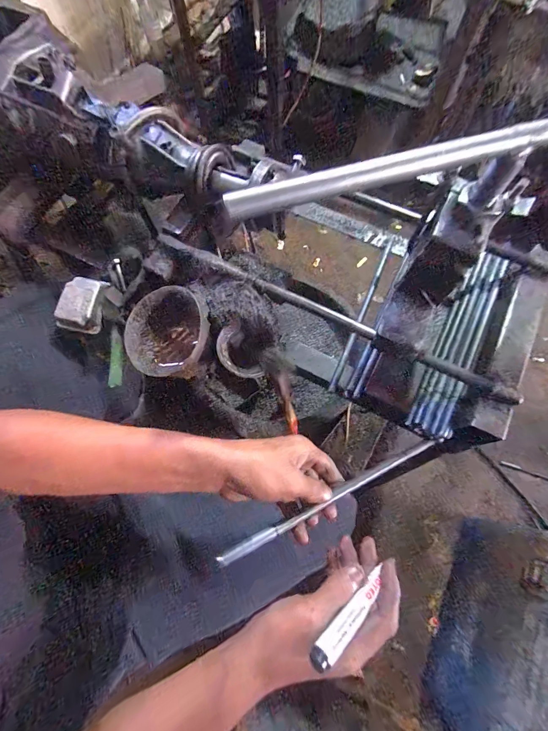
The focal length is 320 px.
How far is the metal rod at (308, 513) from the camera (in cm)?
34.3
